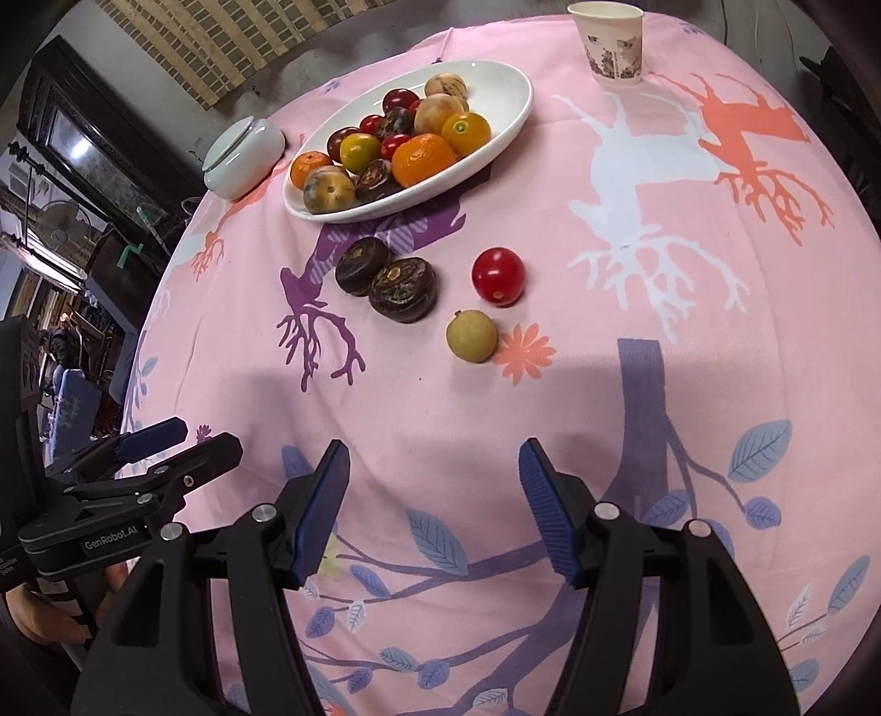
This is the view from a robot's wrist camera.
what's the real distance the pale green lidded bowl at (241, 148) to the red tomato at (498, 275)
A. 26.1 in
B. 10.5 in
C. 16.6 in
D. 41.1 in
C

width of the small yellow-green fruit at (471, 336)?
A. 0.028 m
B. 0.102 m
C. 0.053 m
A

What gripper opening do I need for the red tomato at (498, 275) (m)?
0.030 m

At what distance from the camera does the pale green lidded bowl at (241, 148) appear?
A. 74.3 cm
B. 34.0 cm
B

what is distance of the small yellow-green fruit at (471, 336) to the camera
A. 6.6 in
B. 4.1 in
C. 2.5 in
A

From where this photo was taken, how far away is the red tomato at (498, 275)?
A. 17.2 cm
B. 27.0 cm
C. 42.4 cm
A

